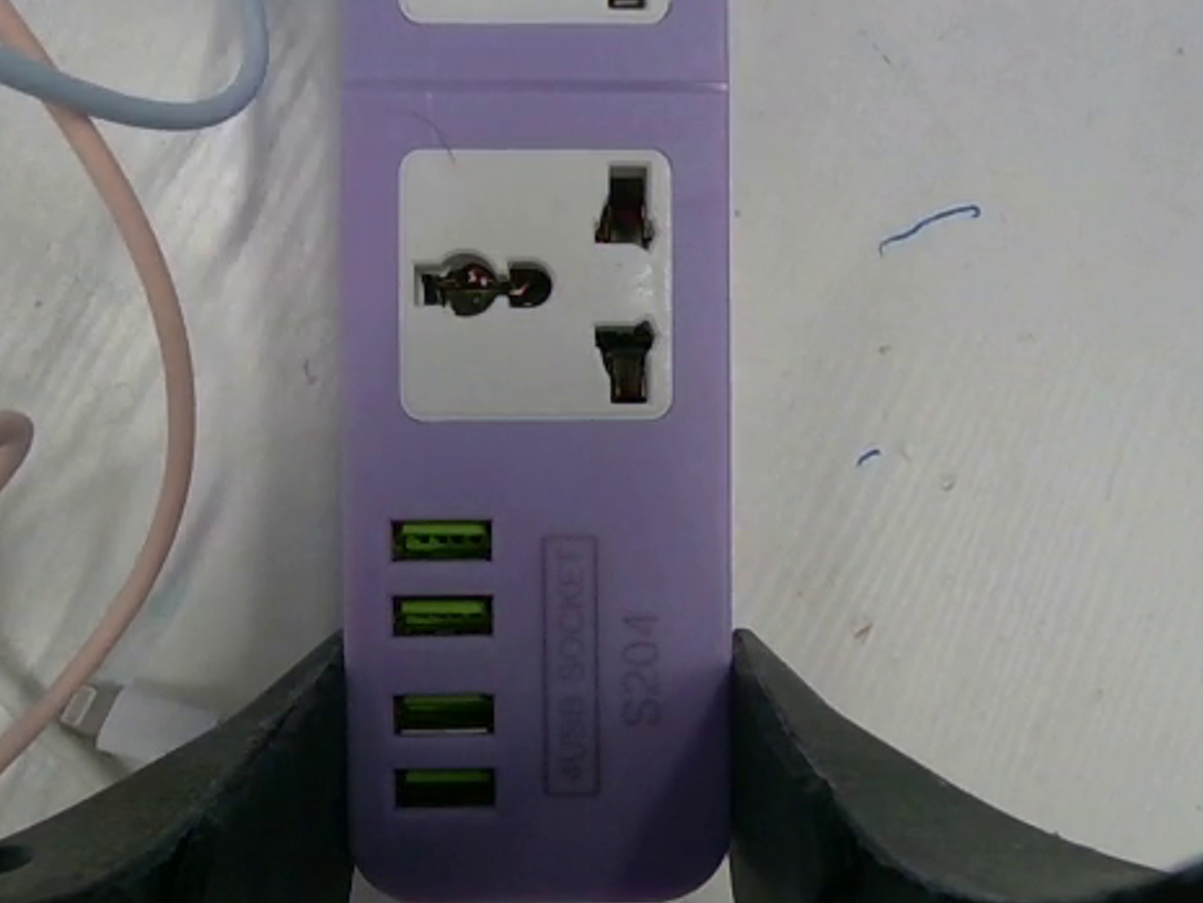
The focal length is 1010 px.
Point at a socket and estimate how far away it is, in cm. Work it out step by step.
Position in the image: (534, 249)
Opposite edges: (399, 284), (671, 284)
Span in the image = 671 - 399 = 272 px
Physical span ≈ 3.4 cm
Depth = focal length · physical span / span in the image = 1010 · 3.4 / 272 = 12.6 cm
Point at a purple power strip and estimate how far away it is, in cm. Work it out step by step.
Position in the image: (598, 668)
Opposite edges: (535, 24), (535, 901)
Span in the image = 901 - 24 = 877 px
Physical span ≈ 10.9 cm
Depth = focal length · physical span / span in the image = 1010 · 10.9 / 877 = 12.6 cm
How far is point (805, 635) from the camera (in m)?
0.178
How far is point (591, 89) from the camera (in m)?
0.125
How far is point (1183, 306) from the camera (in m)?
0.206
